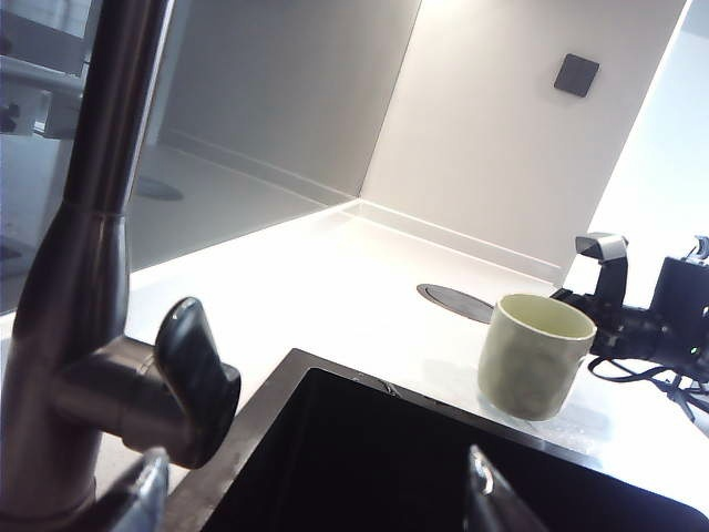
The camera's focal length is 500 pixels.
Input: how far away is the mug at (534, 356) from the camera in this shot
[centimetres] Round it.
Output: 45 centimetres.
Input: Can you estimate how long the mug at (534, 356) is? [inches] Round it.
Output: 5 inches.
